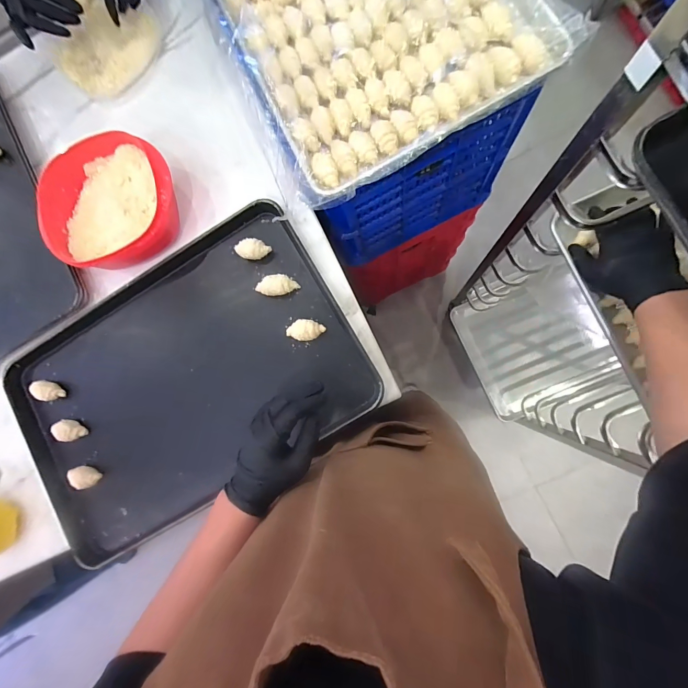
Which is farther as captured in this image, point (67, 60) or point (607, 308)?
point (67, 60)

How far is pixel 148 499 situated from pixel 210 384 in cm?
23.6

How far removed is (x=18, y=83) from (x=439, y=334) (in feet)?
4.649

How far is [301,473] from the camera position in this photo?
40.6cm

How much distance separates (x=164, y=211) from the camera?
56.1 centimetres

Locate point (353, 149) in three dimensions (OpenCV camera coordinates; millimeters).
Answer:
(14, -285, 511)

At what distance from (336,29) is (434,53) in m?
0.166

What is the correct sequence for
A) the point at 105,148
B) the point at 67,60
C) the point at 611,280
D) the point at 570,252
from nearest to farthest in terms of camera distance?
the point at 611,280
the point at 570,252
the point at 105,148
the point at 67,60

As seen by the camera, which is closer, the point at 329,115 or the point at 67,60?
the point at 329,115

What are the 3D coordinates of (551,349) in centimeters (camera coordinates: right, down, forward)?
(67.9, 1.7, 114.2)

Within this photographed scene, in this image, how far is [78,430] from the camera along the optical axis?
64.4cm

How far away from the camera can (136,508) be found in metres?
0.648

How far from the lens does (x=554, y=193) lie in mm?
467

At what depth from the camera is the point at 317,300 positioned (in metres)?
0.595

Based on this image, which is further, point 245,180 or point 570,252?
point 245,180

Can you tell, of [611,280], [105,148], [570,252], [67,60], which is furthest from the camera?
[67,60]

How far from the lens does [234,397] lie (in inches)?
26.54

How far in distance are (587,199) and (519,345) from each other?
0.680 meters

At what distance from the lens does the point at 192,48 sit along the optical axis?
0.660 metres

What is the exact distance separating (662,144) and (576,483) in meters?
1.266

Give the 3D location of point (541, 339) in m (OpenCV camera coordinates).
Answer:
(0.653, -0.016, 1.151)

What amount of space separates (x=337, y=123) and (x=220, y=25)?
258 millimetres

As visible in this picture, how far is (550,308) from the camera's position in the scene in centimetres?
112.7
